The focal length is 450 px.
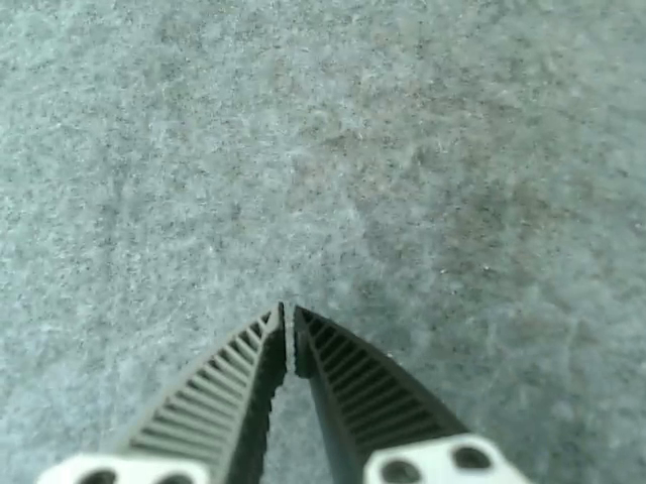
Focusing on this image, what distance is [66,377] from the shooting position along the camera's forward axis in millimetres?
154

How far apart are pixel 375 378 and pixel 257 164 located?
0.100 metres

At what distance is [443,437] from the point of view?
79 millimetres

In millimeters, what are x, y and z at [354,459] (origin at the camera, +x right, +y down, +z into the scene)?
(6, 37, 78)

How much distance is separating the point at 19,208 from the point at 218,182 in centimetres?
7.6

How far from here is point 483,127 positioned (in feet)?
0.556

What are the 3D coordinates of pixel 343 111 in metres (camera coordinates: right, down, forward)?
(0.009, -0.050, 0.174)

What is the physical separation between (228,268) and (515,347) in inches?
3.92

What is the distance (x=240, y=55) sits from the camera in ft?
0.603

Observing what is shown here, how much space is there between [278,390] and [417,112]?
0.369 ft

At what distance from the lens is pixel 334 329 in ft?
0.387

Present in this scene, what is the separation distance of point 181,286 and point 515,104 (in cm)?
14.0

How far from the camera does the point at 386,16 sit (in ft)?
0.607

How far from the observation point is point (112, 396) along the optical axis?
0.152 meters

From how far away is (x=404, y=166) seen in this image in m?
0.167

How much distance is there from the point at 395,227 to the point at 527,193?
0.048 m

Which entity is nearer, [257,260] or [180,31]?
[257,260]

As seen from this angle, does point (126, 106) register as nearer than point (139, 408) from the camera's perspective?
No

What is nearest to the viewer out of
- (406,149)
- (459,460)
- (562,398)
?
(459,460)

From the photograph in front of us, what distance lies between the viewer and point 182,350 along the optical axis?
154 millimetres

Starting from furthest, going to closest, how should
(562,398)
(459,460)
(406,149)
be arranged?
1. (406,149)
2. (562,398)
3. (459,460)

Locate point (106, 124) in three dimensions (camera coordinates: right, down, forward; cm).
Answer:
(-8.4, -4.6, 17.8)

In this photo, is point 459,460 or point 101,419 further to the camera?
point 101,419
